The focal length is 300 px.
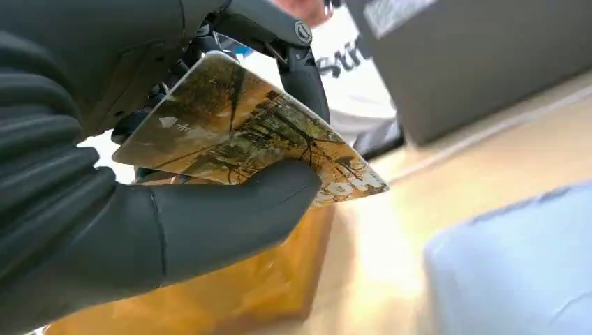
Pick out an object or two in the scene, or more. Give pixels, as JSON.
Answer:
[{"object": "card", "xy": [238, 128]}]

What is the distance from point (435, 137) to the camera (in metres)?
0.290

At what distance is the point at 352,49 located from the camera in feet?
2.547
